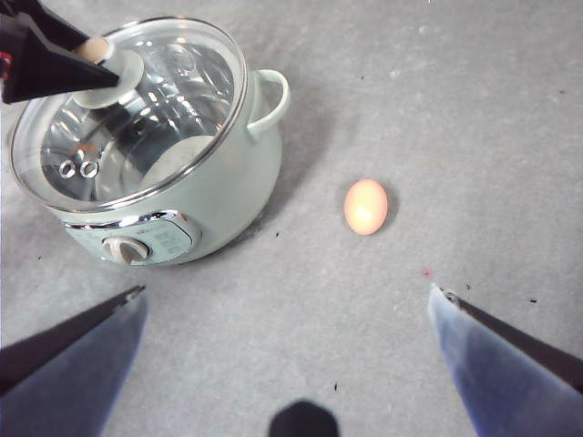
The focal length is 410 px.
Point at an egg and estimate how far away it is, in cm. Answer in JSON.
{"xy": [365, 206], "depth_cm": 39.3}
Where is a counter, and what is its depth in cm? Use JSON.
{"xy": [510, 137], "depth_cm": 43.2}
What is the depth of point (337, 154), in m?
0.474
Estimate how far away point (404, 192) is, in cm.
43.1
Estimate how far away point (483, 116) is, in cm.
45.2
